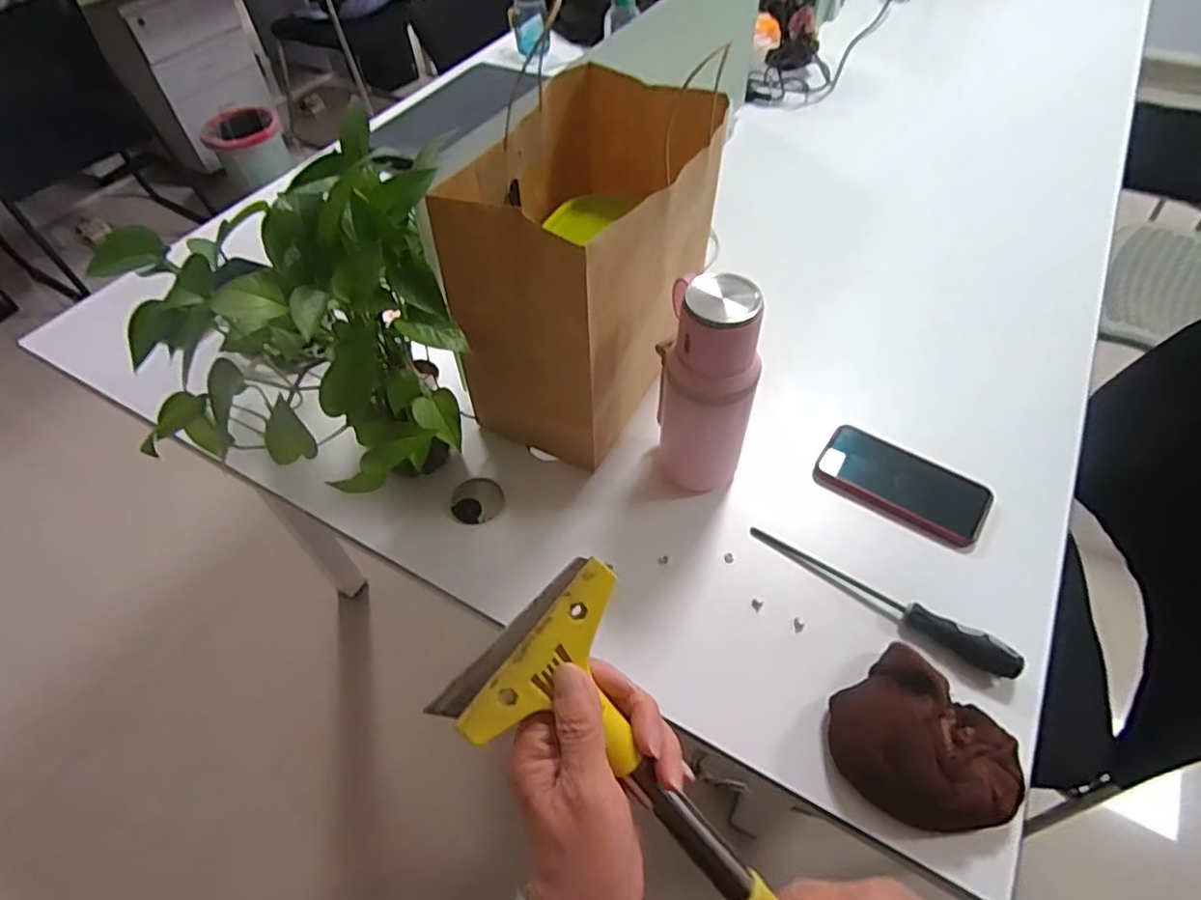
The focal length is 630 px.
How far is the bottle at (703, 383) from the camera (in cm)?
56.9
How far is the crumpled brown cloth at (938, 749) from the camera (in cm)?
46.7
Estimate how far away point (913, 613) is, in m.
0.544
